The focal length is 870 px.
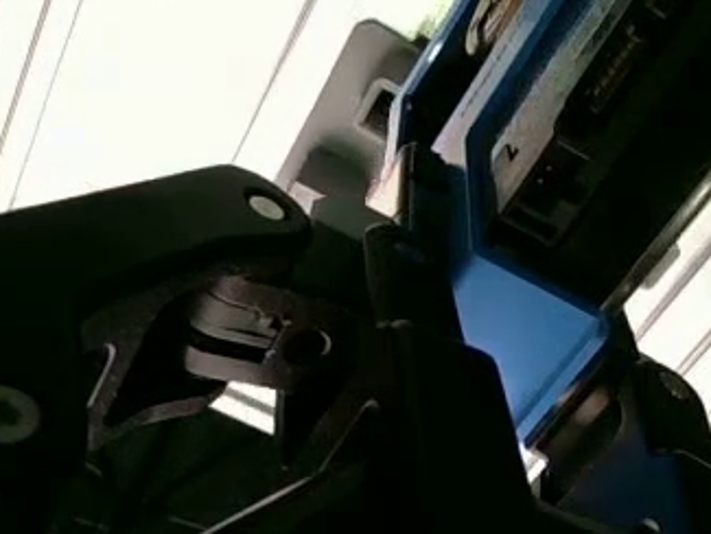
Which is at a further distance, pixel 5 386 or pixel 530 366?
pixel 530 366

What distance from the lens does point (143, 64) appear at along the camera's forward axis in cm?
46.7

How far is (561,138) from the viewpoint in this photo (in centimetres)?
12.9

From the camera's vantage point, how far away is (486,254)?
13.1 cm

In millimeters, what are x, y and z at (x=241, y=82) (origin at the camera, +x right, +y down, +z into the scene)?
(-59, -97, 465)

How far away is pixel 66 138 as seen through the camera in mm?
495

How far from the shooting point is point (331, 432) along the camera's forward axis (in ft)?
0.329

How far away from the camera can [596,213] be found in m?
0.130

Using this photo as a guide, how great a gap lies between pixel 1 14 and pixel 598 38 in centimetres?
41.3

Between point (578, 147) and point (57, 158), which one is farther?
point (57, 158)

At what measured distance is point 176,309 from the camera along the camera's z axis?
0.107 metres

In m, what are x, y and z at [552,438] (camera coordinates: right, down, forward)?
(0.031, 0.027, 0.132)

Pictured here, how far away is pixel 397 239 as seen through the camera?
125 mm

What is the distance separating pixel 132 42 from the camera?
46.3 centimetres

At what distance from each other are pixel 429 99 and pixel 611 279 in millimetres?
85

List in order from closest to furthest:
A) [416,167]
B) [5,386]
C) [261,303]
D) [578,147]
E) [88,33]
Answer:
[5,386]
[261,303]
[578,147]
[416,167]
[88,33]

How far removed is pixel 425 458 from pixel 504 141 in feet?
0.268

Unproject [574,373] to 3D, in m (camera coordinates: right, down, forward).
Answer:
(0.035, 0.017, 0.134)

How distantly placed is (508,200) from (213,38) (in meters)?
0.352

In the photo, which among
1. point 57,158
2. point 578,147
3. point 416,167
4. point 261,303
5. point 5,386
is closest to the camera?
point 5,386

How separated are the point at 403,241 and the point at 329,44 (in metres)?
0.343

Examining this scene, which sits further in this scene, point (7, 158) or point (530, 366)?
point (7, 158)

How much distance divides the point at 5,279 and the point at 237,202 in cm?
3.4
